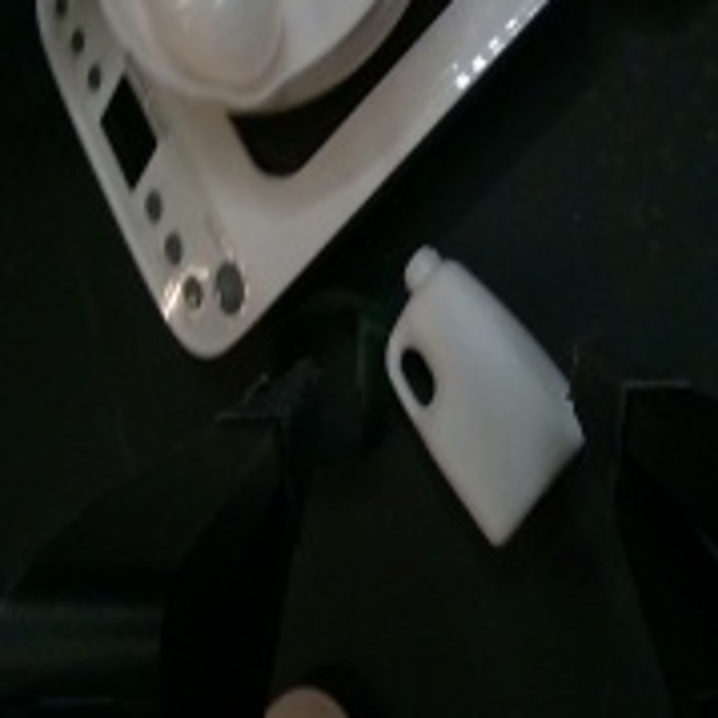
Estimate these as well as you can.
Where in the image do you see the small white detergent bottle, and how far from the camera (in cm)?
(483, 395), 19.1 cm
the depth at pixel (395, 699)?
That's 21.8 cm.
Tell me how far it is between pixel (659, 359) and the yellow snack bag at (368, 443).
This photo doesn't show any yellow snack bag.
